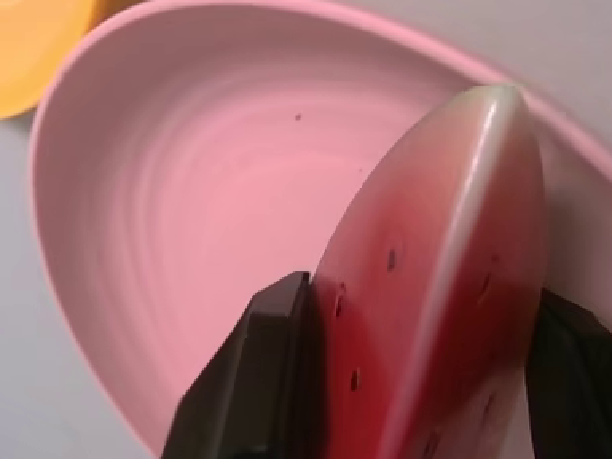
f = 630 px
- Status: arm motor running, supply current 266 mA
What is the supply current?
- 266 mA
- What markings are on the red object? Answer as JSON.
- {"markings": "small dark seed-like spots"}
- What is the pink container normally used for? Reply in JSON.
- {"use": "holding food or small items"}
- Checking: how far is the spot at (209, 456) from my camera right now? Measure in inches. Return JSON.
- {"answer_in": 3}
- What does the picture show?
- A gripper with dark fingers holds a shiny red watermelon wedge over a pink container, with part of a yellow-orange object in the corner.
